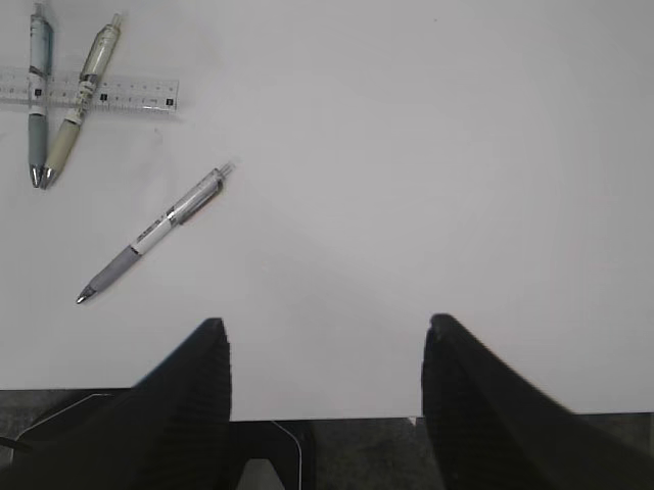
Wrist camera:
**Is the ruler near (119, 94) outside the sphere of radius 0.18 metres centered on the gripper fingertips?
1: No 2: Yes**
2: Yes

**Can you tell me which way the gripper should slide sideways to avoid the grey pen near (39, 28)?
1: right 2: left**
1: right

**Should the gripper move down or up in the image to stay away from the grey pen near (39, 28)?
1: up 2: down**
2: down

